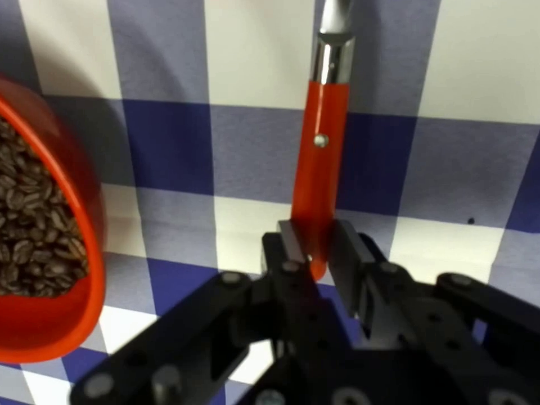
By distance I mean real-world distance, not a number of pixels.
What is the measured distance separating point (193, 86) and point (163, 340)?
11.3 cm

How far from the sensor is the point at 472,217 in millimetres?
179

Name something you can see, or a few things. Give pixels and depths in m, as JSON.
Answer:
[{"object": "spoon", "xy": [324, 130], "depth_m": 0.150}]

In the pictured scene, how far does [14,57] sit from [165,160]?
0.082 meters

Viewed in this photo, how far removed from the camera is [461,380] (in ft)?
0.263

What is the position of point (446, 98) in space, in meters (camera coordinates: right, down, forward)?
(0.064, -0.038, 0.157)

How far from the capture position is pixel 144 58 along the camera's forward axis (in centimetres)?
16.9

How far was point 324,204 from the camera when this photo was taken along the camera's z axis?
161 millimetres

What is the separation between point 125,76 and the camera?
0.572ft

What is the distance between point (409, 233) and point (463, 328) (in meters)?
0.091

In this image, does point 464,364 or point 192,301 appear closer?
point 464,364

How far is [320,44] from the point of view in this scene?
141mm

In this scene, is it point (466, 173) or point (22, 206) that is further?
point (22, 206)

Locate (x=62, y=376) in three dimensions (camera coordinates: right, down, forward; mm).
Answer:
(-156, 131, 299)

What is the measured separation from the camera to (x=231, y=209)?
0.650 feet

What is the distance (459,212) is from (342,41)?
3.47 inches

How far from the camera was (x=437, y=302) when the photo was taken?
109mm

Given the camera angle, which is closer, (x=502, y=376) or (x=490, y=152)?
(x=502, y=376)
